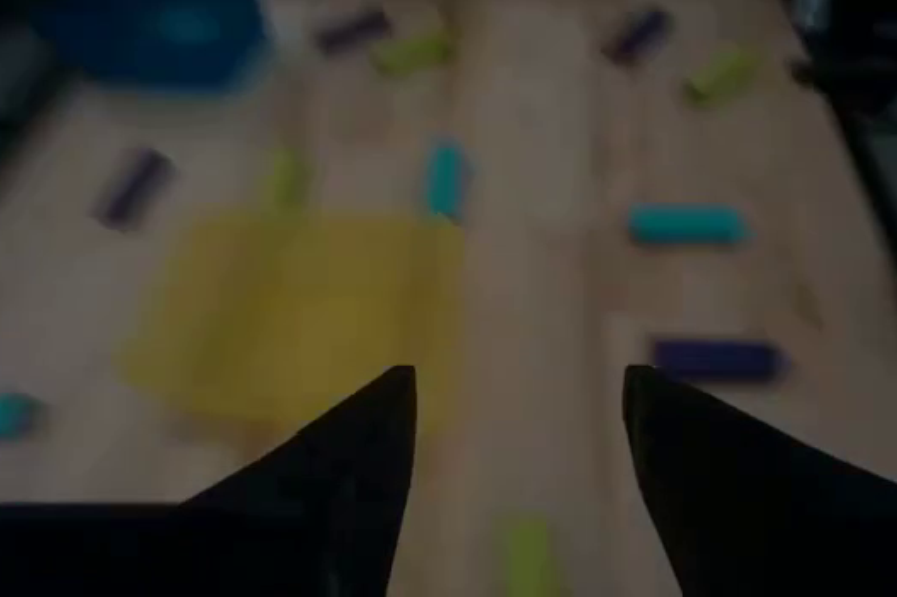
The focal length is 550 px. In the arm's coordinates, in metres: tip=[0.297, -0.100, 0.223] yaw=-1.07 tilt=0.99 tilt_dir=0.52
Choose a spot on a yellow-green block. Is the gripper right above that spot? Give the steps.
Yellow-green block: at (530, 557)
Going straight down, the gripper lands at: (505, 585)
Error right in the picture ≈ 0.013 m
Error up in the picture ≈ 0.012 m
Picture right, in the arm's axes = (cos(yaw), sin(yaw)) = (cos(-1.07), sin(-1.07)) = (0.480, -0.877)
Picture up, in the arm's axes = (-sin(yaw), cos(yaw)) = (0.877, 0.480)
Move = error right × picture right + error up × picture up = 0.013 × (0.480, -0.877) + 0.012 × (0.877, 0.480) = (0.017, -0.006) m
New position = tip + move = (0.297, -0.100) + (0.017, -0.006) = (0.314, -0.106) m
Length of the move = √(0.017² + (-0.006)²) = 0.018 m
Lined up (within 0.02 m)? 0.018 < 0.02, so yes
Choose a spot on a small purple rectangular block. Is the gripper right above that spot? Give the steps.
Small purple rectangular block: at (693, 359)
Going straight down, the gripper lands at: (505, 585)
Error right in the picture ≈ 0.120 m
Error up in the picture ≈ 0.120 m
Picture right, in the arm's axes = (cos(yaw), sin(yaw)) = (cos(-1.07), sin(-1.07)) = (0.480, -0.877)
Picture up, in the arm's axes = (-sin(yaw), cos(yaw)) = (0.877, 0.480)
Move = error right × picture right + error up × picture up = 0.120 × (0.480, -0.877) + 0.120 × (0.877, 0.480) = (0.163, -0.048) m
New position = tip + move = (0.297, -0.100) + (0.163, -0.048) = (0.460, -0.148) m
Length of the move = √(0.163² + (-0.048)²) = 0.170 m
Lined up (within 0.02 m)? 0.170 ≥ 0.02, so no
